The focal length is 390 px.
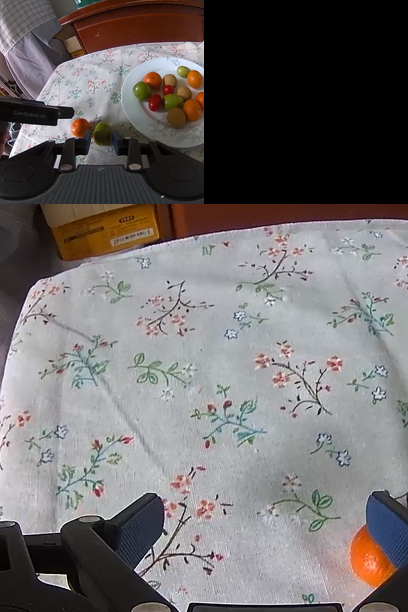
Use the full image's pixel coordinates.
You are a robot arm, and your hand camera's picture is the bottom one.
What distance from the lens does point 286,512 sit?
0.621 feet

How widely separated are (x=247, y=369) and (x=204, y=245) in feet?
0.42

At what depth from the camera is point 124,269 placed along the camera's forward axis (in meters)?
0.30

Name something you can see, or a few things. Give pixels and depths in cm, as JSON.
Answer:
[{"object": "loose orange", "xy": [364, 557], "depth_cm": 15.3}, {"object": "floral cloth", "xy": [212, 368], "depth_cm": 24.3}]

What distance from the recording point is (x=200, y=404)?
23.0cm

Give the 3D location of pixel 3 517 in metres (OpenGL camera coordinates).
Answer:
(-0.120, -0.062, -0.200)

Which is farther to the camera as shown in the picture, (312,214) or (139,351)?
(312,214)

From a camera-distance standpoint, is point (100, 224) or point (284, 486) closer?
point (284, 486)

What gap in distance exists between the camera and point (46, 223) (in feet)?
1.34

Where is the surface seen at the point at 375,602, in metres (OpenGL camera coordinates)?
(0.030, -0.036, -0.059)

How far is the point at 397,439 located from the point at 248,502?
0.09 metres

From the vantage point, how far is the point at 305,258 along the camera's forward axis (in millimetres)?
285

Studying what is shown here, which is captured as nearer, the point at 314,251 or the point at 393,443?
the point at 393,443

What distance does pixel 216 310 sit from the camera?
0.890 feet

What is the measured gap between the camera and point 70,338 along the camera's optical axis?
0.890ft

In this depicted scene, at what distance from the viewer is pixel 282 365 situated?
0.783 feet

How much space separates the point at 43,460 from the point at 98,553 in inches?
5.93

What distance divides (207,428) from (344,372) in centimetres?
9.1
